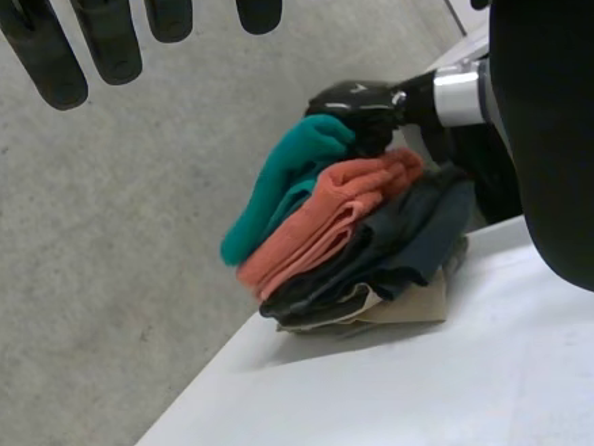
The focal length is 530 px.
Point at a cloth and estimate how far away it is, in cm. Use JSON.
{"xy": [354, 187], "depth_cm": 53.0}
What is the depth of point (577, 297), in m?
0.46
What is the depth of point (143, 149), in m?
0.93
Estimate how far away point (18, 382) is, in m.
0.67
